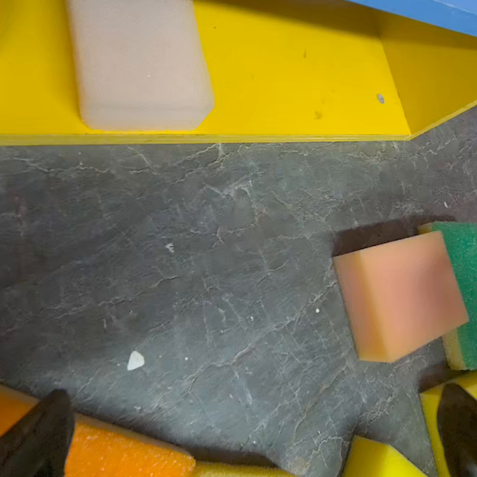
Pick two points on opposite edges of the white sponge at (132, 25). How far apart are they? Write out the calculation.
Real span ≈ 7.3 cm
Edges: (71, 34), (195, 16)
Span in the image = √((195 - 71)² + (34 - 16)²) = 125 px
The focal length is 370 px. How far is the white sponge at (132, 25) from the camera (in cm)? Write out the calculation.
Depth = focal length × real span / span in the image = 370 × 7.3 / 125 = 21.6 cm
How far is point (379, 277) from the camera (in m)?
0.260
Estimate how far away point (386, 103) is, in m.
0.353
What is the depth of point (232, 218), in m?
0.246
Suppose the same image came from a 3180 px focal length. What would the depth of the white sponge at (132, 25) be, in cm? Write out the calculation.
Depth = focal length × real span / span in the image = 3180 × 7.3 / 125 = 185.7 cm
